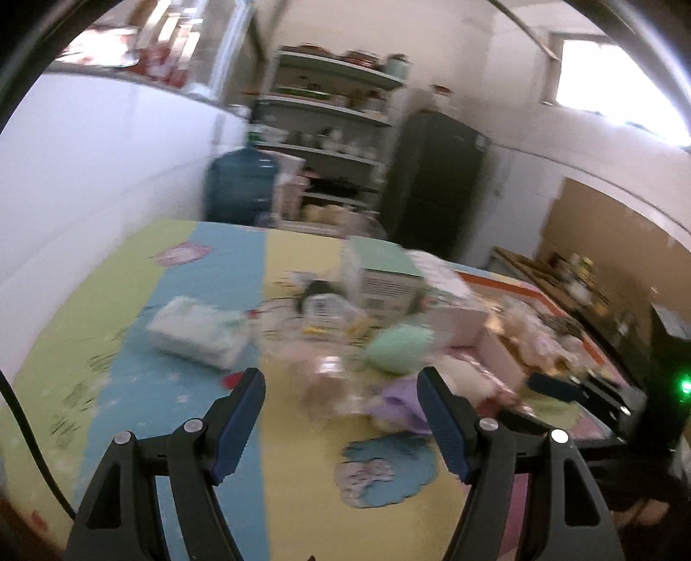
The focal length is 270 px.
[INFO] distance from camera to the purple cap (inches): 6.1
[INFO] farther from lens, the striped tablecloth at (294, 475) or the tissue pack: tissue pack
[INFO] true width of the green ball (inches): 2.0
